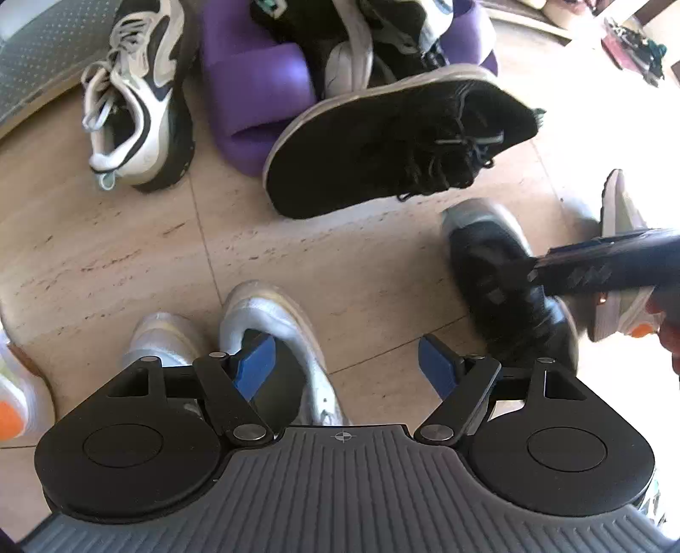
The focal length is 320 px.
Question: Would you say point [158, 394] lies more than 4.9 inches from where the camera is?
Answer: No

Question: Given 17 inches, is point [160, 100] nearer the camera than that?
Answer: Yes

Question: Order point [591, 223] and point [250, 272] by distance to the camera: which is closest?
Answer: Point [250, 272]

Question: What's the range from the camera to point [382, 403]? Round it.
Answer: Around 12 inches

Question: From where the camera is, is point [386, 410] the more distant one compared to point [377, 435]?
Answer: Yes

